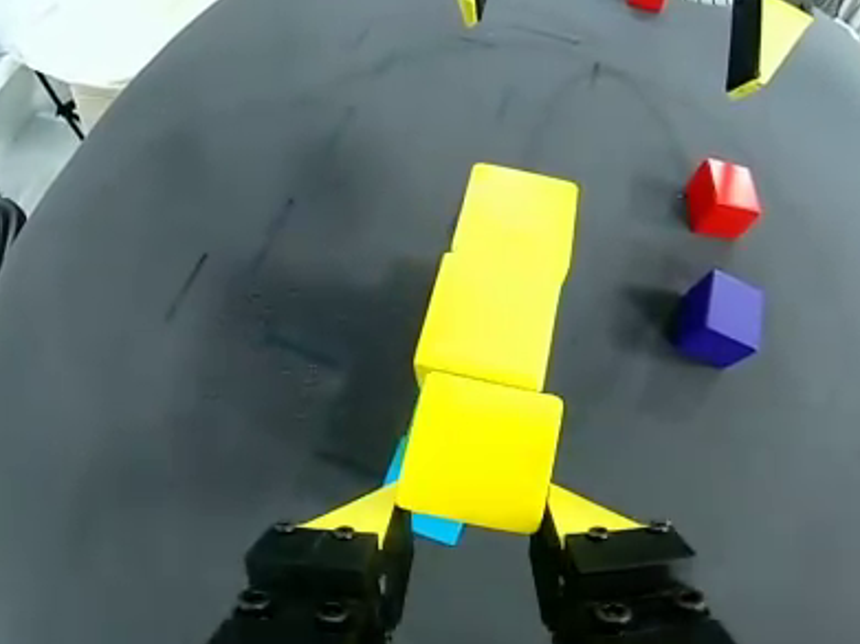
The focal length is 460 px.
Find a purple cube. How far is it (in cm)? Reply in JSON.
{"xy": [715, 330], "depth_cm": 18.0}
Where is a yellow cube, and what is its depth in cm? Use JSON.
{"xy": [480, 451], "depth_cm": 9.5}
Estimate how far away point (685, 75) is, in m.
0.291
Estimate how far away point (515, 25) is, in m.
0.298
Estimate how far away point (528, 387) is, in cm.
10.7
